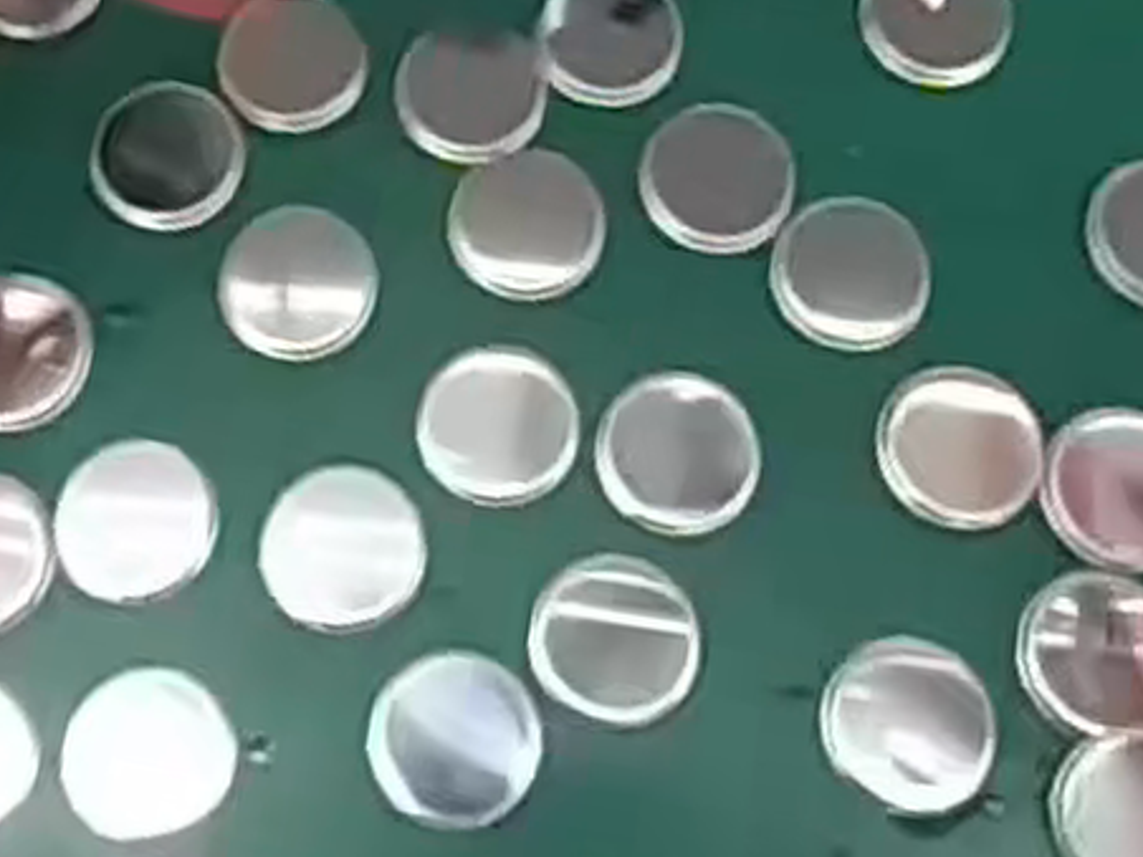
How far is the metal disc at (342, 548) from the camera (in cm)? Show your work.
Edge pixels: (257, 551), (428, 550)
True span ≈ 3.2 cm
Span in pixels = sqrt((428 - 257)^2 + (551 - 550)^2) = 171 px
Focal length ≈ 1920 px
Depth = focal length * true span / span in pixels = 1920 * 3.2 / 171 = 35.9 cm
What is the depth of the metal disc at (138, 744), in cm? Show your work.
Edge pixels: (59, 754), (239, 754)
True span ≈ 3.3 cm
Span in pixels = 239 - 59 = 180 px
Depth = focal length * true span / span in pixels = 1920 * 3.3 / 180 = 35.2 cm
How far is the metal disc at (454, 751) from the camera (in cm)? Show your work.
Edge pixels: (455, 650), (454, 831)
True span ≈ 3.3 cm
Span in pixels = sqrt((455 - 454)^2 + (831 - 650)^2) = 181 px
Depth = focal length * true span / span in pixels = 1920 * 3.3 / 181 = 35.0 cm
